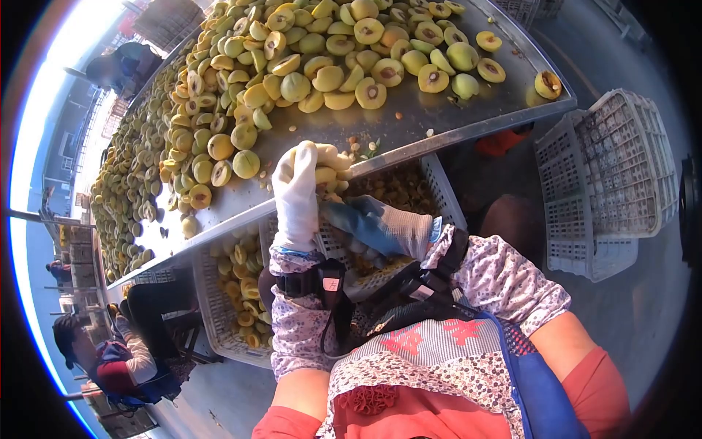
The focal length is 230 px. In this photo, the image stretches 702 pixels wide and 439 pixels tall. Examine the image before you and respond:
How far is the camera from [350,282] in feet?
2.016

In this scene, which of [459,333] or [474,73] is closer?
[459,333]

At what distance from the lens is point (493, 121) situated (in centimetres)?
29.0

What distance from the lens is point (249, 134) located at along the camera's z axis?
41.1 cm

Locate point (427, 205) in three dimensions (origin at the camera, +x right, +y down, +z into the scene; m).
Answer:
(0.214, -0.016, 0.633)

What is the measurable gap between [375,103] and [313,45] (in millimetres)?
195

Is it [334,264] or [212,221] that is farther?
[212,221]

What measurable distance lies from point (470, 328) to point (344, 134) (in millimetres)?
372

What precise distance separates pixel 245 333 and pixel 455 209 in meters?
0.736

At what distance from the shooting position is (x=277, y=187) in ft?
0.883

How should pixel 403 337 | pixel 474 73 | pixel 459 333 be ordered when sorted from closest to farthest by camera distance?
pixel 459 333
pixel 403 337
pixel 474 73

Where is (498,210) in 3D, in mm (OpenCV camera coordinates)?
(217, -1, 289)

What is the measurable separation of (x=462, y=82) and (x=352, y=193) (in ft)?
1.462

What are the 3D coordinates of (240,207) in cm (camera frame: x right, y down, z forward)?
(-24.7, -0.7, 44.2)

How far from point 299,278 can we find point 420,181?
478 mm

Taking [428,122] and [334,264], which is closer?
[334,264]

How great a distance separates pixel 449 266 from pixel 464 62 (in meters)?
0.365

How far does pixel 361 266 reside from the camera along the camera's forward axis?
70.0 cm

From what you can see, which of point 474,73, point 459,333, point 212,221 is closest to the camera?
point 459,333

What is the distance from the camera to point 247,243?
619mm

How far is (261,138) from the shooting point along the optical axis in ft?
1.475

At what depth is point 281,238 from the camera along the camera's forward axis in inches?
11.11

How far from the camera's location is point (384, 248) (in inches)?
10.55
